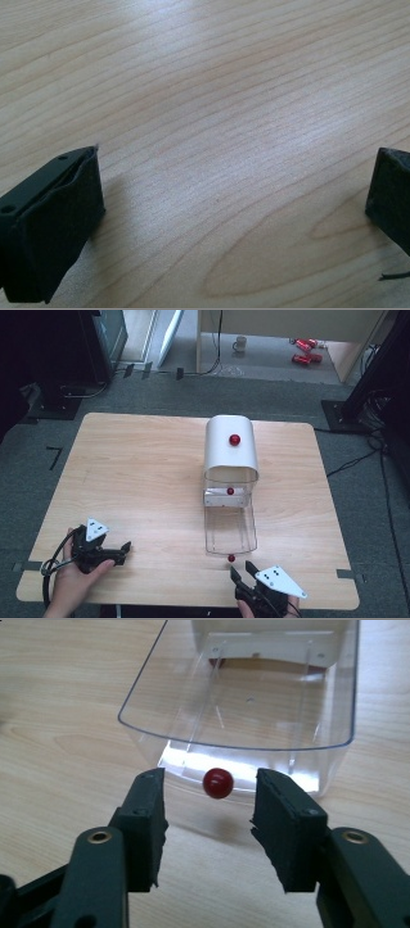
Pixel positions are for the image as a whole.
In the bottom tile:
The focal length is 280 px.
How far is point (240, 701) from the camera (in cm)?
24.2
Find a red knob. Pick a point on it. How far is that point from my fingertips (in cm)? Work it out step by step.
Where the fingertips would meet: pixel (209, 790), depth ≈ 11.2 cm
Red knob: pixel (218, 782), depth ≈ 15.1 cm
Forward = object depth - fingertip depth = 15.1 - 11.2 = 3.9 cm
Right of the fingertips ≈ 0.8 cm
Down from the fingertips ≈ -0.2 cm
Total distance = √(forward² + right² + down²) = √(3.9² + 0.8² + (-0.2)²) = 4.0 cm
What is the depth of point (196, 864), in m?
0.16
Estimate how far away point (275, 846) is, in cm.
8.3
